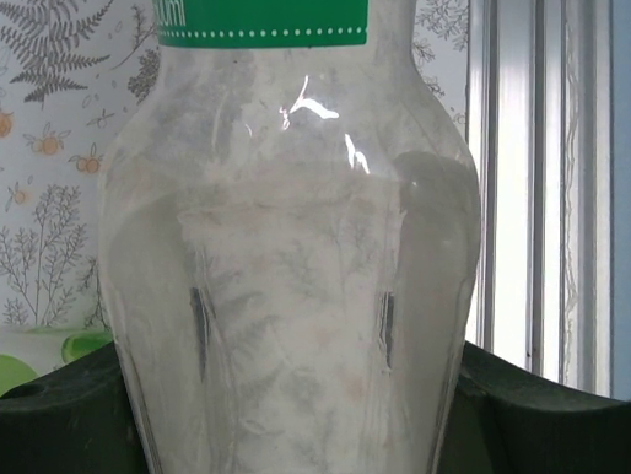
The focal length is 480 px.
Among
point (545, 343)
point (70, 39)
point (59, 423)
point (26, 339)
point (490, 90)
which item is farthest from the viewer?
point (70, 39)

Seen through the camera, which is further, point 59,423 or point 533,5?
point 533,5

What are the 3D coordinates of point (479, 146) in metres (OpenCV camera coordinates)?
(0.106, -0.059, 0.318)

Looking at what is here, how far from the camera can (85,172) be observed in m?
0.332

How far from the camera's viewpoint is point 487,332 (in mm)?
305

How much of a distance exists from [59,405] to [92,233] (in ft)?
0.959

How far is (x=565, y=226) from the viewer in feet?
1.013

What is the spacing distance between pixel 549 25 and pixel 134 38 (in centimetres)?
28.6

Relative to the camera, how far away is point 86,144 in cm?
33.4

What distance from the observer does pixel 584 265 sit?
0.306 m

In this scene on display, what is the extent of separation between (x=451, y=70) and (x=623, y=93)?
0.109 m

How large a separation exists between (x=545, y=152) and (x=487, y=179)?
0.133ft

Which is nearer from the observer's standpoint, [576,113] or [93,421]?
[93,421]

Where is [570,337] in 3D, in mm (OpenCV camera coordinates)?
(156, 62, 301)

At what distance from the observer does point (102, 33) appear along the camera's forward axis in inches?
13.51

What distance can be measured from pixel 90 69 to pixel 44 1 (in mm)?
68

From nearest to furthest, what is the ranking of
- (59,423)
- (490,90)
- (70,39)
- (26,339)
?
(59,423) < (26,339) < (490,90) < (70,39)

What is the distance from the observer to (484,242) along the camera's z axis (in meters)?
0.311

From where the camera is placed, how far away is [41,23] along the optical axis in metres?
0.347

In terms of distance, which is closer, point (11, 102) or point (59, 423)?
point (59, 423)

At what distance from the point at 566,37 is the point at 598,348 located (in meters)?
0.201

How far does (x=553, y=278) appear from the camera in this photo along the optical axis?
1.004ft

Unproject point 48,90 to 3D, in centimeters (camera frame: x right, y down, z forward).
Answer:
(-19.5, -10.7, 34.1)
